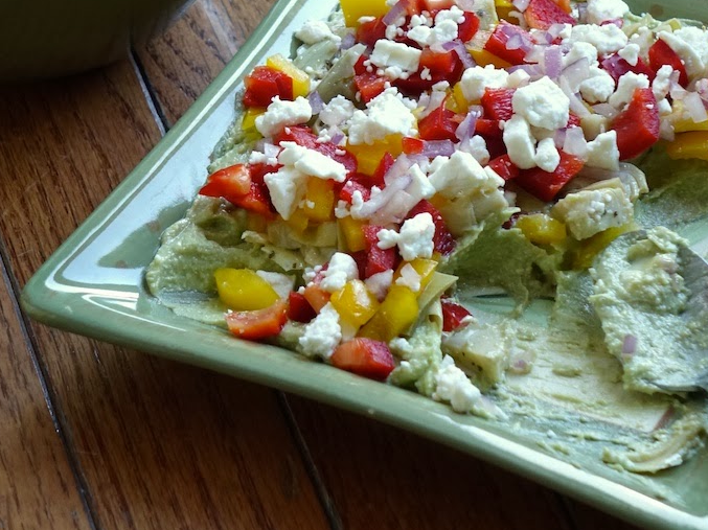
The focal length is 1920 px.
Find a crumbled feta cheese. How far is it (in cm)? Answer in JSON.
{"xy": [382, 118], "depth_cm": 53.4}
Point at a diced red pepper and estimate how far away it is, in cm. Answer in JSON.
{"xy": [238, 188], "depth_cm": 53.4}
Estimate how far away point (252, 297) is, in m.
0.523
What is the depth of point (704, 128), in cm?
54.4
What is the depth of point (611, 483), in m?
0.475
